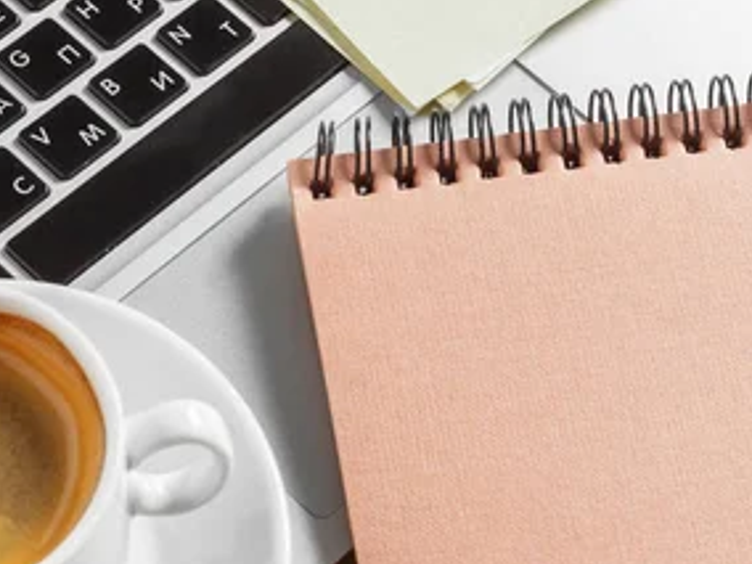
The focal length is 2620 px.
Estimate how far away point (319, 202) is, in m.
0.58
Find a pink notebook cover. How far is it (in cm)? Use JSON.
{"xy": [689, 467], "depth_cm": 55.4}
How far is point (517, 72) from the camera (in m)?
0.61
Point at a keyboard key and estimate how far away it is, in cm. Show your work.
Location: (173, 157)
Opposite edges: (25, 268), (327, 43)
Size in the image = √((327 − 25)² + (268 − 43)²) = 377 px
Actual size ≈ 8.5 cm
Depth = focal length × actual size ÷ size in the image = 2620 × 8.5 ÷ 377 = 59.1 cm
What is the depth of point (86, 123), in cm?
59.0
